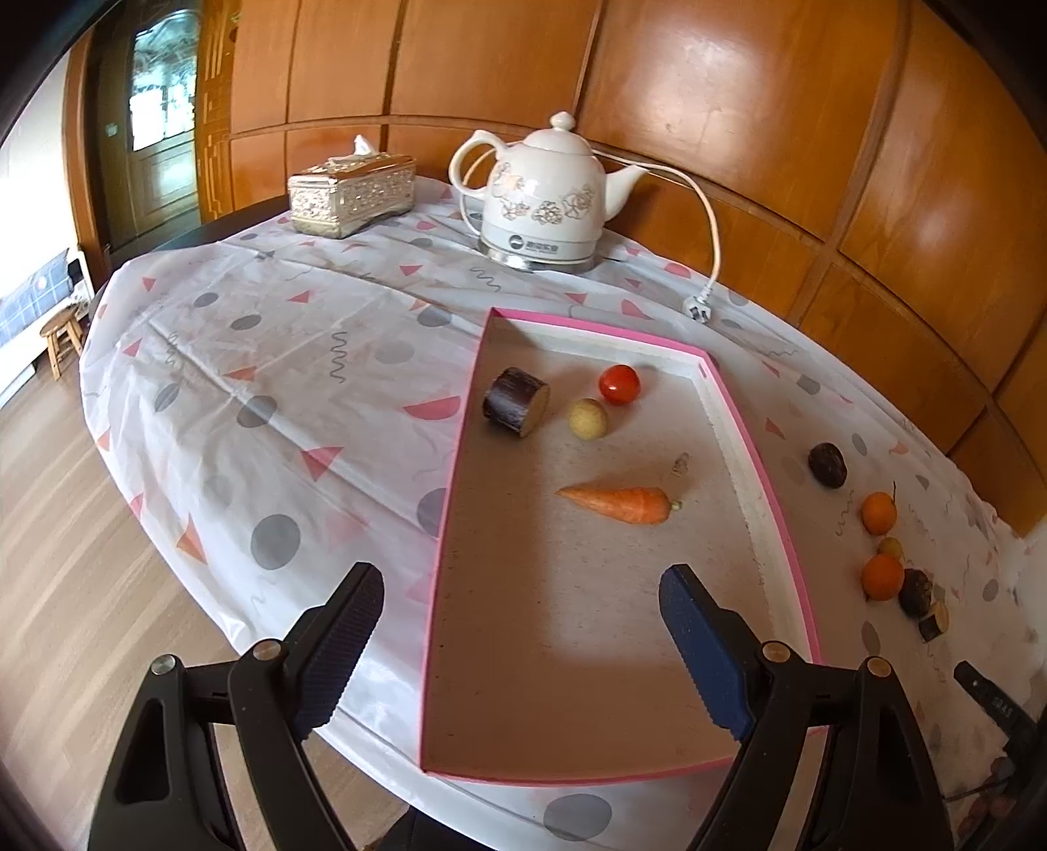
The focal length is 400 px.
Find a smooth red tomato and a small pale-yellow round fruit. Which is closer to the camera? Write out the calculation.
Smooth red tomato: pixel (620, 382), depth ≈ 26.5 cm
Small pale-yellow round fruit: pixel (587, 417), depth ≈ 23.4 cm
Depths: 23.4 < 26.5
Answer: small pale-yellow round fruit
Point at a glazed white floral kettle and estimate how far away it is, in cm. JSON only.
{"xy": [547, 196], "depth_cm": 36.1}
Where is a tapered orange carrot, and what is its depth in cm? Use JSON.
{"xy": [645, 506], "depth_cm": 20.1}
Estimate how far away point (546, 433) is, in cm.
24.7
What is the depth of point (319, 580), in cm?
16.5
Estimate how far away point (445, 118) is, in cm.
48.3
